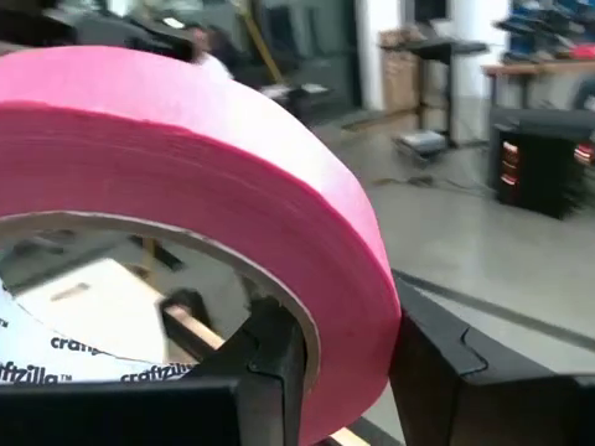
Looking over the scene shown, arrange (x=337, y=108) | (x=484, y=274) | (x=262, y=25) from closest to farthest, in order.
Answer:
(x=484, y=274), (x=262, y=25), (x=337, y=108)

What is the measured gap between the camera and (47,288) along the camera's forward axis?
2.013 feet

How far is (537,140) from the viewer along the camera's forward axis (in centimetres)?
233.9

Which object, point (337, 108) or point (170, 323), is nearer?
point (170, 323)

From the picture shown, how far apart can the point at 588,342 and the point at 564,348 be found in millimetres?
104

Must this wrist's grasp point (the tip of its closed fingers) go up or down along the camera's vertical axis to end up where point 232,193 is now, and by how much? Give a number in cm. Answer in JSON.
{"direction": "up", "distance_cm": 2.3}

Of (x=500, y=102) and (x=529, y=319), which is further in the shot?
(x=500, y=102)

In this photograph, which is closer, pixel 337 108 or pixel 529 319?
pixel 529 319

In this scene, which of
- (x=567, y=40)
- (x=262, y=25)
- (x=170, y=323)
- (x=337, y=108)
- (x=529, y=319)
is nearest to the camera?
(x=170, y=323)

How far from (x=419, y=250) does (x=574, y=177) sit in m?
1.008

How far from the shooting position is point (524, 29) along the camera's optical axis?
2.643m

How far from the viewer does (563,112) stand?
2.372m

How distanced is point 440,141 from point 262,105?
378.5 cm

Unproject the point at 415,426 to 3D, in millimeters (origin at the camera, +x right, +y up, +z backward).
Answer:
(23, -39, -76)

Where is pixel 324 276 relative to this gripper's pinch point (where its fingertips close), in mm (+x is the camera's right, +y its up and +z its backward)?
(-9, 9, 35)

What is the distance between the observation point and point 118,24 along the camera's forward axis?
0.190 meters

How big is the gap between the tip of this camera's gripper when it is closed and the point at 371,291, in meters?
0.033

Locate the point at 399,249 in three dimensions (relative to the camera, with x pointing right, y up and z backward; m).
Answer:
(0.605, -0.157, -2.347)

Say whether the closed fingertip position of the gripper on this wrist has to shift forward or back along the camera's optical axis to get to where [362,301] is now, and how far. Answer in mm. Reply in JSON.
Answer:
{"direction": "back", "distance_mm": 31}

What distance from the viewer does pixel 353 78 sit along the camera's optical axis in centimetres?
548.0

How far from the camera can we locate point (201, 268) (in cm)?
249.0

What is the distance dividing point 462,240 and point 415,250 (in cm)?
29.4

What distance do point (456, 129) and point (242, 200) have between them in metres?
4.023

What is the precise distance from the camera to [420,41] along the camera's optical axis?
3101 mm

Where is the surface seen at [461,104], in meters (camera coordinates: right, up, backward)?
(1.565, 1.127, -3.756)

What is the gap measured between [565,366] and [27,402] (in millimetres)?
1805

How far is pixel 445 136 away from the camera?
353.2 centimetres
